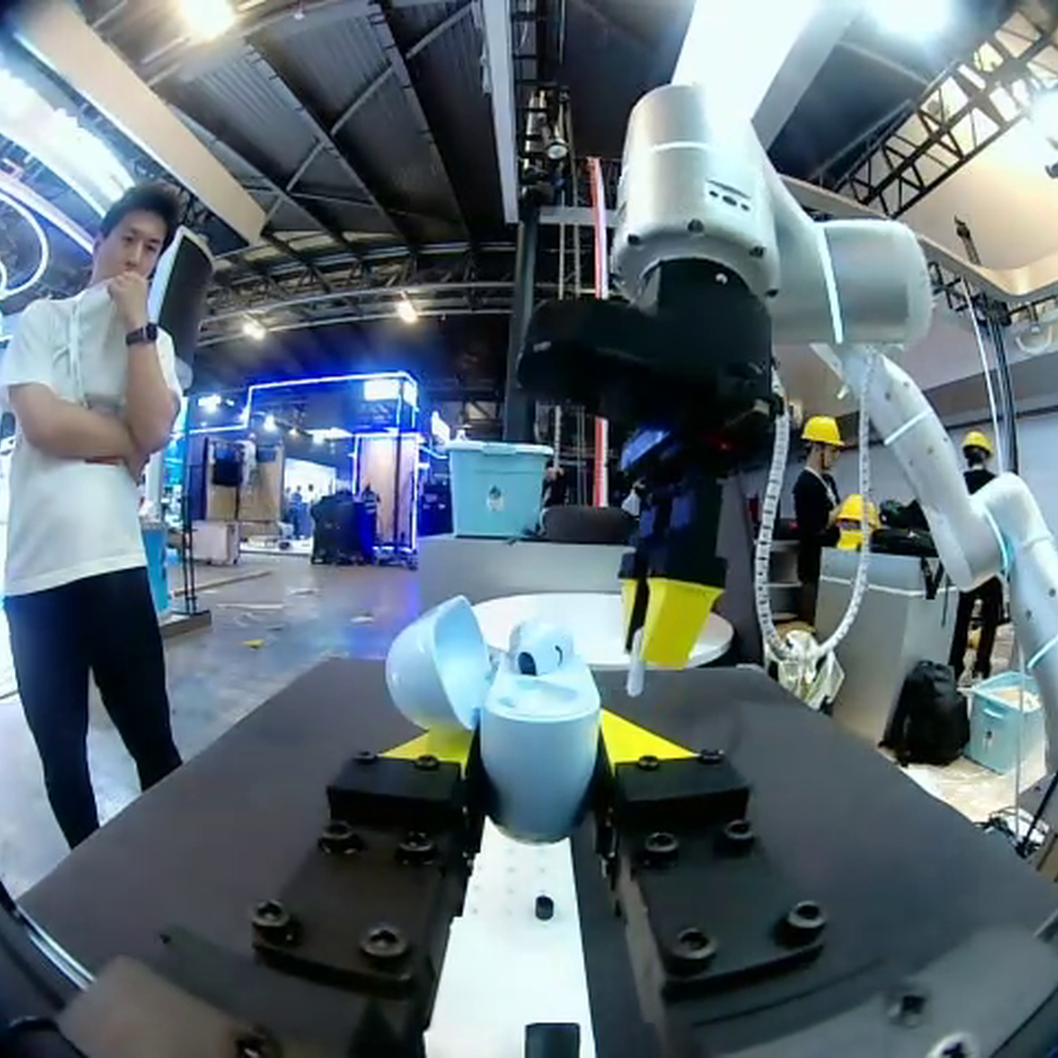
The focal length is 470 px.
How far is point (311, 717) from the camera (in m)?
0.445
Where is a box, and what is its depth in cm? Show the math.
Pixel: (499, 479)
Edge pixels: (495, 537), (500, 445)
Span in the image = sqrt((500 - 495)^2 + (537 - 445)^2) = 92 px
True span ≈ 29.9 cm
Depth = focal length * true span / span in the image = 470 * 29.9 / 92 = 152.8 cm
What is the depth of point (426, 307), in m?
6.165
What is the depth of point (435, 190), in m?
4.201
